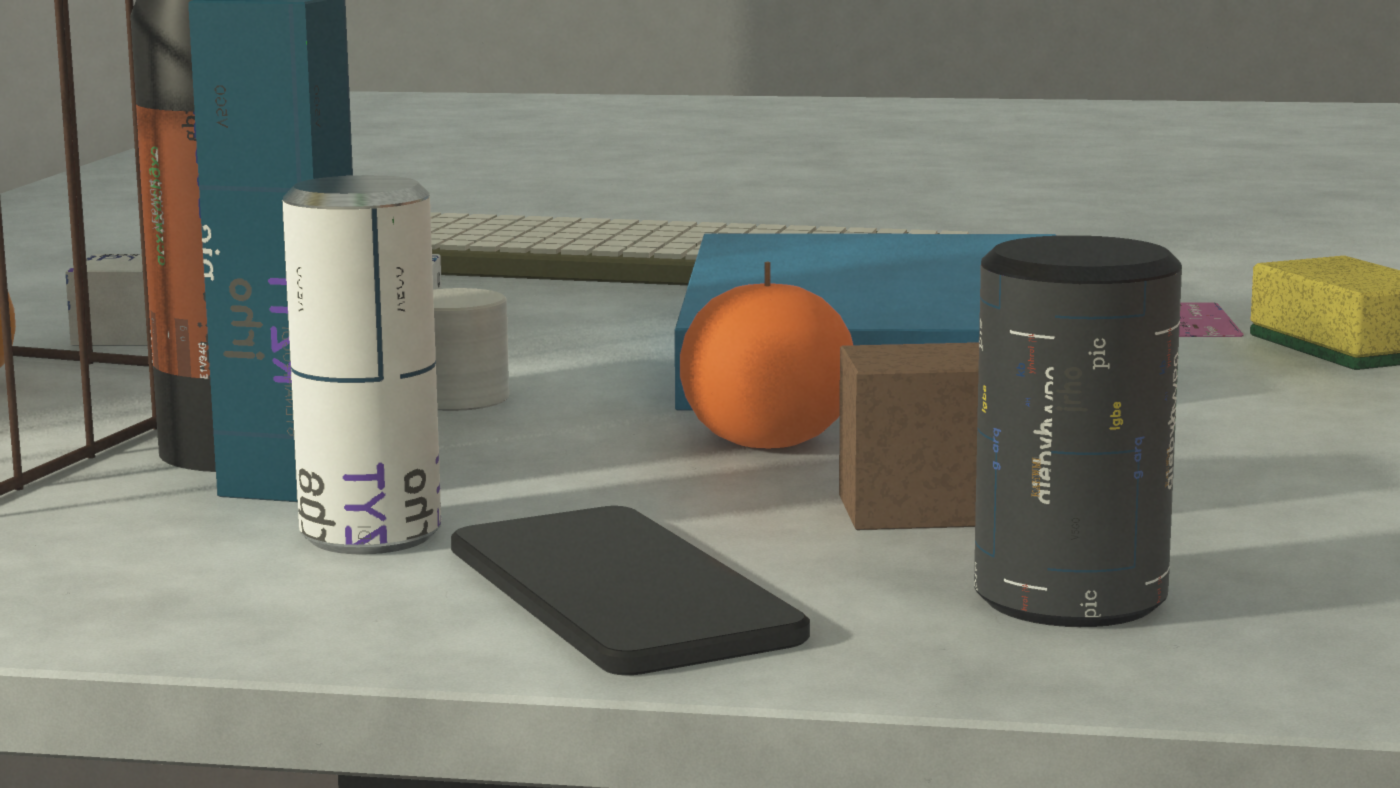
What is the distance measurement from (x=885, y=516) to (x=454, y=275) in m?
0.564

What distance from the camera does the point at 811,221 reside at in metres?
1.573

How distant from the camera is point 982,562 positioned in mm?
796

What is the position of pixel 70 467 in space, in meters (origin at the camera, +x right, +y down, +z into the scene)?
(-0.264, 0.031, 0.985)

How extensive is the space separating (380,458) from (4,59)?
989 millimetres

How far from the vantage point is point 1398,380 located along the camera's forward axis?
111.8cm

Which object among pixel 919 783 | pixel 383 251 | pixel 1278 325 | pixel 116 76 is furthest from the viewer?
pixel 116 76

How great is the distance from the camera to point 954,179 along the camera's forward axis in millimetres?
1751

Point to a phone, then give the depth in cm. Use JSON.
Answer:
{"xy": [628, 590], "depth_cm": 79.6}

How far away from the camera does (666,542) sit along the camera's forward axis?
33.40 inches

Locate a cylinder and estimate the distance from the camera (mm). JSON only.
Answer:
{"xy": [470, 348], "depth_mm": 1068}

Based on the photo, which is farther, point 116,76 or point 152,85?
point 116,76

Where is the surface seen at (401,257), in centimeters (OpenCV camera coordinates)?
(-10.7, -4.9, 84.1)

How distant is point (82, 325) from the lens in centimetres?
98.5

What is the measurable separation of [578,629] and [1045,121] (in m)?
1.403

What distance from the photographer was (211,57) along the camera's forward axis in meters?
0.895

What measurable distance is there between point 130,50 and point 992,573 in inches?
17.92

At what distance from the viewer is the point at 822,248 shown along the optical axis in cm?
125.7
